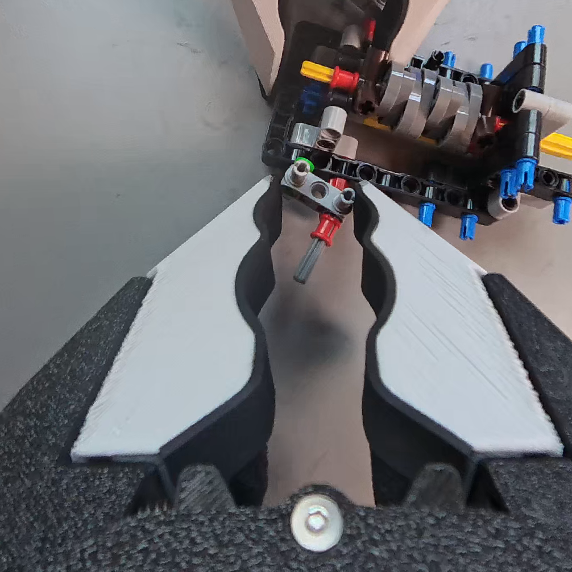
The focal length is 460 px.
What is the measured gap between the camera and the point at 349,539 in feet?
0.178

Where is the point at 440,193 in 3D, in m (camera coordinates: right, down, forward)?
(0.054, -0.033, 0.152)

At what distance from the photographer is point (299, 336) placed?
0.158 metres

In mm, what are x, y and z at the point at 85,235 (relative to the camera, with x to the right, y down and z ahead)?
(-64, -18, 154)

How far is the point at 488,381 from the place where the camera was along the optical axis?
7.3 cm

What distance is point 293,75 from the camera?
0.511 feet

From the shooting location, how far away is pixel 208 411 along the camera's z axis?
0.235 ft

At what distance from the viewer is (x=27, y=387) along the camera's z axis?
78mm

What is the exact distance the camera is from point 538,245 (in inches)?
6.53

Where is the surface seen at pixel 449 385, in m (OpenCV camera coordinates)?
(0.026, 0.015, 0.073)

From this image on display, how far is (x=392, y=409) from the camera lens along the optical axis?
0.071 metres

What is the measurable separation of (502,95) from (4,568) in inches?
6.13

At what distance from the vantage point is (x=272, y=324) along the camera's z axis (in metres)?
0.157
